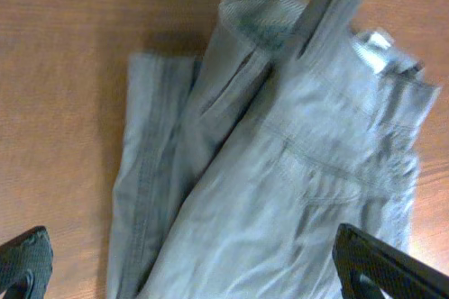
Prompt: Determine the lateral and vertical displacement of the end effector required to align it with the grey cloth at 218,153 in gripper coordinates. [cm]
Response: Aligning the claw with the grey cloth at 218,153 in the gripper frame takes 1.8 cm to the right and 3.5 cm down.

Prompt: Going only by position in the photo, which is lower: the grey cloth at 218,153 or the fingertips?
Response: The fingertips are lower in the photo.

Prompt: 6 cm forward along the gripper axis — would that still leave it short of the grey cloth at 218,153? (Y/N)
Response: Y.

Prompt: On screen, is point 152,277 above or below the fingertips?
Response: Point 152,277 appears below the fingertips in the picture.

